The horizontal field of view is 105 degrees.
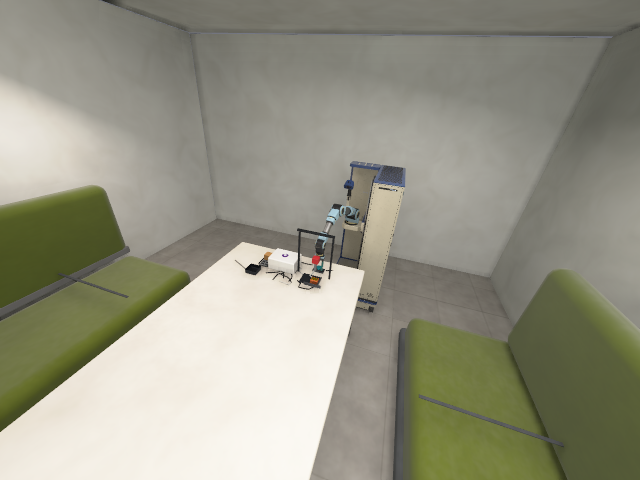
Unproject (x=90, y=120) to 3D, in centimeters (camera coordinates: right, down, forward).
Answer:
(-227.3, -118.3, 241.8)

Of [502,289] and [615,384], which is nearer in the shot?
[615,384]

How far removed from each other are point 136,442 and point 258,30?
3.88 metres

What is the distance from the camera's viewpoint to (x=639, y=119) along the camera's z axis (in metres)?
1.75

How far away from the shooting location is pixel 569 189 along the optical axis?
228.9 centimetres

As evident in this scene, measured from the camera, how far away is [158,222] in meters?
3.38

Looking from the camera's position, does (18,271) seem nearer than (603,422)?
No

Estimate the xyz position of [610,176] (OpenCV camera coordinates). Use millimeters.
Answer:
(2245, -491, 1886)

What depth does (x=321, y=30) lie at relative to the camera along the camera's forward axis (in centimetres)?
274.5

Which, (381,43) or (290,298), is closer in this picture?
(290,298)

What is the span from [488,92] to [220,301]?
3.33 meters

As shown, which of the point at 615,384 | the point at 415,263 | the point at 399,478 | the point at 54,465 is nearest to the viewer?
the point at 54,465

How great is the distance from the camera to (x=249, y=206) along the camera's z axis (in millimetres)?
4213

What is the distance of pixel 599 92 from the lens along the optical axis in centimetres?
218.0

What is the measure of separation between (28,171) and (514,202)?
16.236 ft

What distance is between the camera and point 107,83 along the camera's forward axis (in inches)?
97.97

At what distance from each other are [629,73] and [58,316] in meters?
4.83

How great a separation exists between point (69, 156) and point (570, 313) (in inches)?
161.32

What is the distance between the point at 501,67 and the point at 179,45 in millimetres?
3792

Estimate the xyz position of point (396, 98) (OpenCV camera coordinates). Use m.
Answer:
(0.903, -1.670, 2.880)

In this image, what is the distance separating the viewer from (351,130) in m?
3.18

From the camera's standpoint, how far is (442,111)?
2.80 m

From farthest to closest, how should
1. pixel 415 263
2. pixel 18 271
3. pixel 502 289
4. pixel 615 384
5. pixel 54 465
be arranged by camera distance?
pixel 415 263 → pixel 502 289 → pixel 18 271 → pixel 615 384 → pixel 54 465
